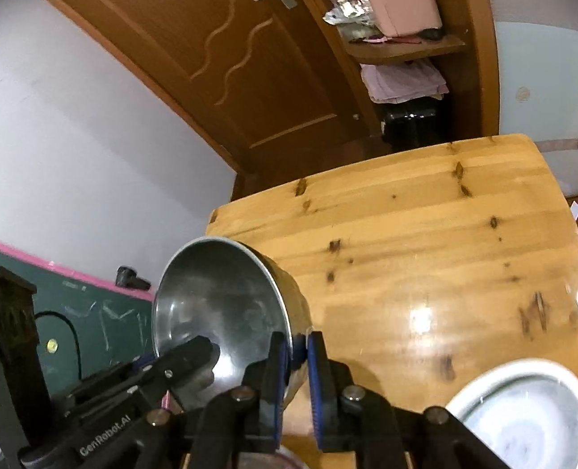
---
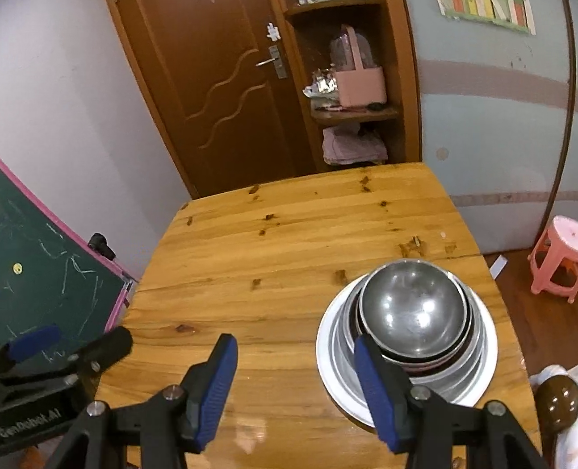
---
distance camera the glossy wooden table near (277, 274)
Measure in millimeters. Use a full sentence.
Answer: In this image, the depth of the glossy wooden table near (277, 274) is roughly 447 mm.
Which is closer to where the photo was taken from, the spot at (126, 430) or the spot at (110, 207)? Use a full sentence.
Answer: Checking the spot at (126, 430) against the spot at (110, 207), the one with less depth is the spot at (126, 430).
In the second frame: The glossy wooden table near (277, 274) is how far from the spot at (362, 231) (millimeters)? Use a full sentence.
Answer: The Euclidean distance from the spot at (362, 231) to the glossy wooden table near (277, 274) measures 167 mm.
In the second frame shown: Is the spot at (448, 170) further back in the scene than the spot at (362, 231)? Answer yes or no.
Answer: Yes.
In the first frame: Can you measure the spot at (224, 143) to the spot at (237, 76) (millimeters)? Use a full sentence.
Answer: The spot at (224, 143) and the spot at (237, 76) sit about 463 mm from each other.
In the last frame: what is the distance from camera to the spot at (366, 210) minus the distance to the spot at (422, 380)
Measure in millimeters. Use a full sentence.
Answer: The offset in depth of the spot at (366, 210) relative to the spot at (422, 380) is 319 mm.
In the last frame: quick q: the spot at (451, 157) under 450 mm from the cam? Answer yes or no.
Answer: No.
